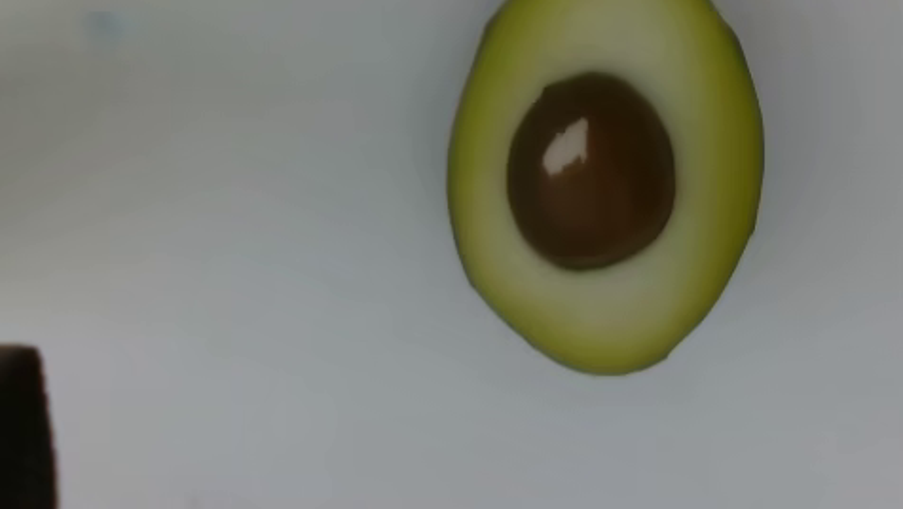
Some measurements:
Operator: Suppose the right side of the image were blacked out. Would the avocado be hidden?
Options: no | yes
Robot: yes
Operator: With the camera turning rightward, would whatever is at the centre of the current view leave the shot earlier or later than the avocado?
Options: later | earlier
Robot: earlier
